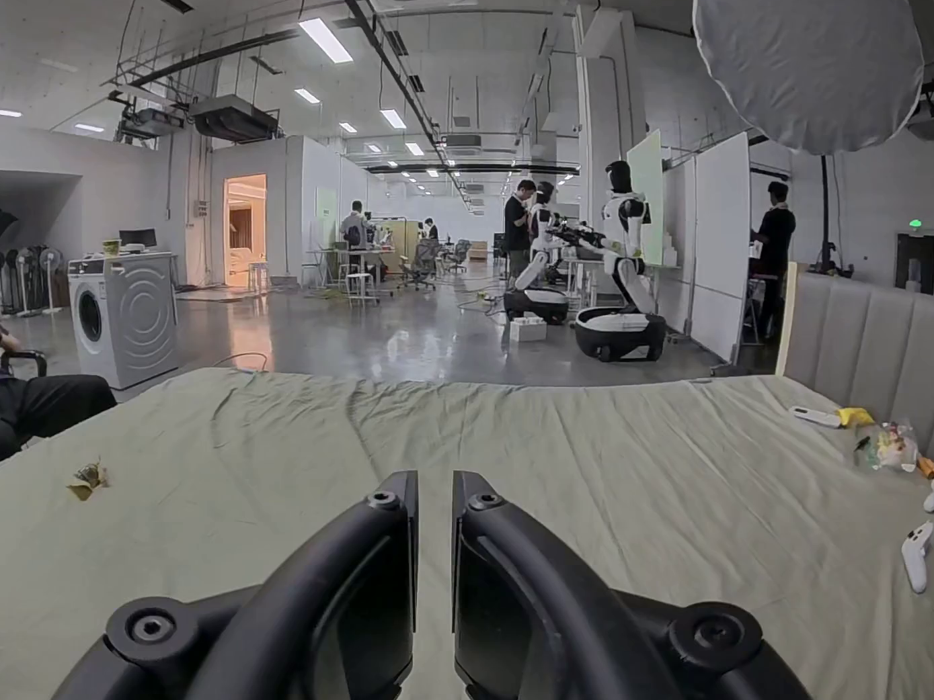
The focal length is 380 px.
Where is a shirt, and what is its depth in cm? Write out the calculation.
Pixel: (514, 233)
Opposite edges: (516, 197), (516, 250)
Apparent size = 250 - 197 = 53 px
Real size ≈ 65.9 cm
Distance from the camera = focal length * real size / apparent size = 380 * 65.9 / 53 = 472.5 cm
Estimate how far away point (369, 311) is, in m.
4.909
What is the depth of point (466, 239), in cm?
727.7
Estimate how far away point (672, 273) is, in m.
3.533
